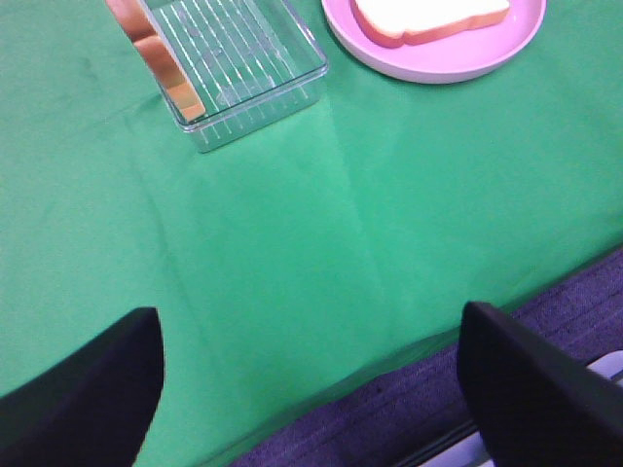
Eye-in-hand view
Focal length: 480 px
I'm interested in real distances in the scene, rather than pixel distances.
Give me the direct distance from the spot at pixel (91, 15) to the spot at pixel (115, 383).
roughly 47.8 cm

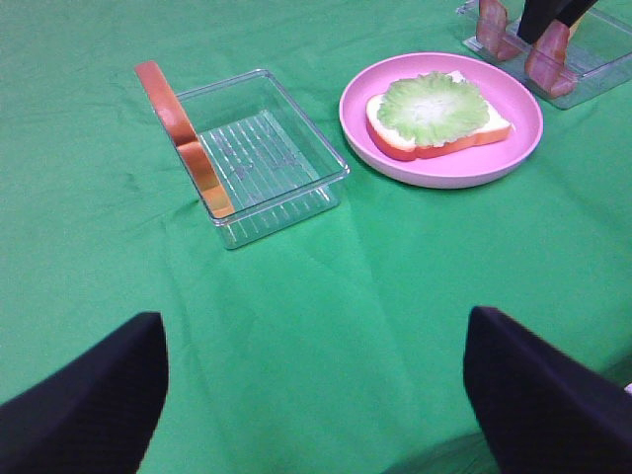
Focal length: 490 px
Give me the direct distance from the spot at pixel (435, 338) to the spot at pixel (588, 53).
roughly 47.2 cm

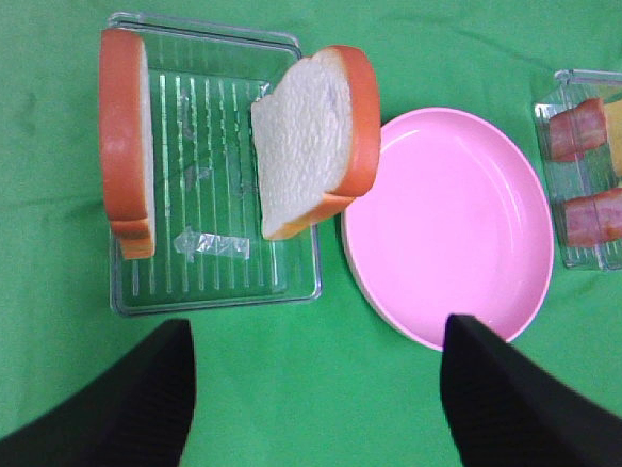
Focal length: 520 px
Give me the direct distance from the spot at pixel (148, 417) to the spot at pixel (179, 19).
roughly 33.1 cm

